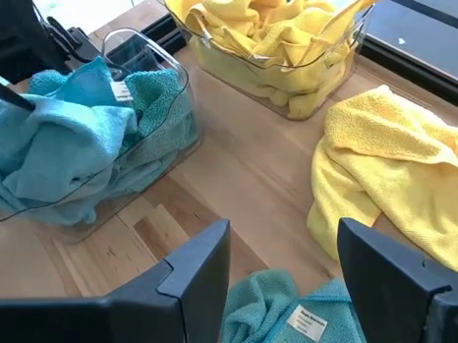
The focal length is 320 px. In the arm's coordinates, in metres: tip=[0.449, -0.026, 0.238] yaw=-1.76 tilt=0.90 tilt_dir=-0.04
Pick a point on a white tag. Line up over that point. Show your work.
White tag: at (306, 322)
Spot straight below the gripper: (311, 314)
Error right in the picture: about -0.006 m
Error up in the picture: about -0.007 m
Picture right, in the arm's axes = (cos(yaw), sin(yaw)) = (cos(-1.76), sin(-1.76)) = (-0.188, -0.982)
Picture up, in the arm's axes = (-sin(yaw), cos(yaw)) = (0.982, -0.188)
Move = error right * picture right + error up * picture up = -0.006 * (-0.188, -0.982) + (-0.007) * (0.982, -0.188) = (-0.006, 0.007) m
Target = tip + move = (0.449, -0.026) + (-0.006, 0.007) = (0.443, -0.019) m
Distance to move = sqrt((-0.006)^2 + 0.007^2) = 0.009 m
Already lined up (within 0.02 m)? 0.009 < 0.02, so yes
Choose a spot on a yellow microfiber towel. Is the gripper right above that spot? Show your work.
Yellow microfiber towel: at (386, 166)
Spot straight below the gripper: (311, 314)
Error right in the picture: about 0.097 m
Error up in the picture: about 0.155 m
Picture right, in the arm's axes = (cos(yaw), sin(yaw)) = (cos(-1.76), sin(-1.76)) = (-0.188, -0.982)
Picture up, in the arm's axes = (-sin(yaw), cos(yaw)) = (0.982, -0.188)
Move = error right * picture right + error up * picture up = 0.097 * (-0.188, -0.982) + 0.155 * (0.982, -0.188) = (0.134, -0.124) m
Target = tip + move = (0.449, -0.026) + (0.134, -0.124) = (0.583, -0.150) m
Distance to move = sqrt(0.134^2 + (-0.124)^2) = 0.183 m
Lined up (within 0.02 m)? 0.183 >= 0.02, so no
